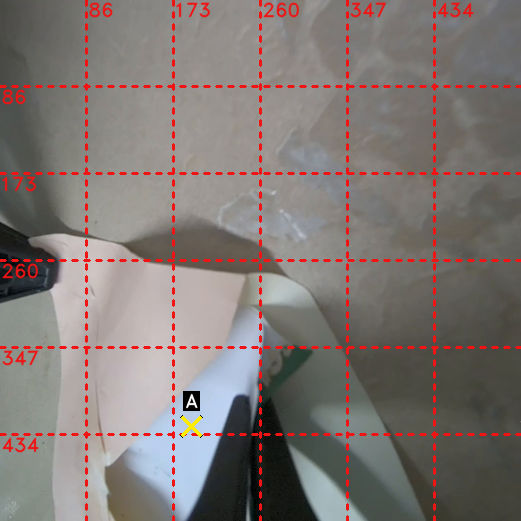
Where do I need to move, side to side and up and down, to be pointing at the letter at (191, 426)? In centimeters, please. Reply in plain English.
The planar move that aligns the end effector with the letter at (191, 426) is 2.0 cm left and 1.9 cm down.

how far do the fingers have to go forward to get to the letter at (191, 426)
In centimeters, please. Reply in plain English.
The remaining forward travel before the fingers are even with the letter at (191, 426) is 1.0 cm.

